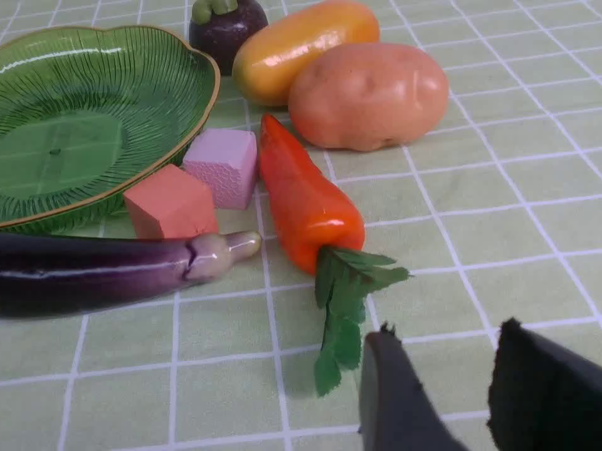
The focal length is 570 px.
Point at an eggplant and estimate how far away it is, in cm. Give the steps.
Pixel: (1, 274)
Endpoints: (92, 237), (93, 311)
Apparent size = sqrt((93 - 92)^2 + (311 - 237)^2) = 74 px
True size: about 3.7 cm
Depth = focal length * true size / apparent size = 570 * 3.7 / 74 = 28.5 cm
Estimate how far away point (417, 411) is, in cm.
8.4
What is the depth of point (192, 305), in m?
0.289
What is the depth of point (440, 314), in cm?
26.4
